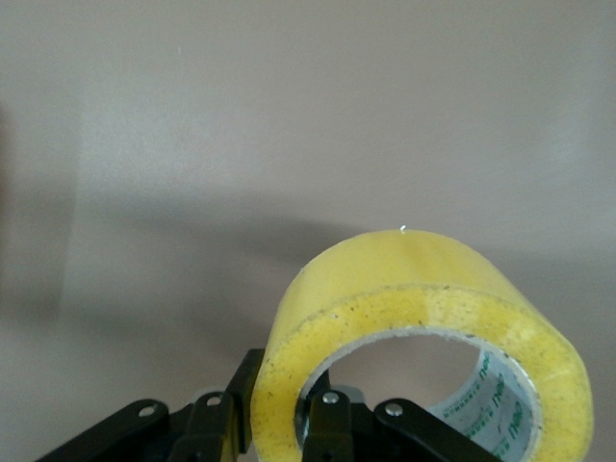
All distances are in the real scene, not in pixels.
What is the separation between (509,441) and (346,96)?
0.22 m

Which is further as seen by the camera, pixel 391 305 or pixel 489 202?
pixel 489 202

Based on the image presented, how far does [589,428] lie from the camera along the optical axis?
118 millimetres

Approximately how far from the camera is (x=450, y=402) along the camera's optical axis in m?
0.18

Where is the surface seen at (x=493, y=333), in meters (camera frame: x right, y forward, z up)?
(0.055, 0.111, -0.030)

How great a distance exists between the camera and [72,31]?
0.30m

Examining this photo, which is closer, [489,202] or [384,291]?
[384,291]

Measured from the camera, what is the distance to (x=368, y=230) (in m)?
0.27

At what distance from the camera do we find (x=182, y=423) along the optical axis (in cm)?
11.3

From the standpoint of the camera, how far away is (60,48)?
30.2 centimetres

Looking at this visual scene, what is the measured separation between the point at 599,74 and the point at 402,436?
10.31 inches

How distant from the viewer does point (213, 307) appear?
300 mm

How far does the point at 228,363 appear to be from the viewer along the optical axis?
299 mm

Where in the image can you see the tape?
(423, 337)

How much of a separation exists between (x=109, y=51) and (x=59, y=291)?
8.27 inches

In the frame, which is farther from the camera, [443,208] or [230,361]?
[230,361]

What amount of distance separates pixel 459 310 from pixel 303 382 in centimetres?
5.4

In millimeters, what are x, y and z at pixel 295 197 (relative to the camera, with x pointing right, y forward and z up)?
(-11, 278, 26)
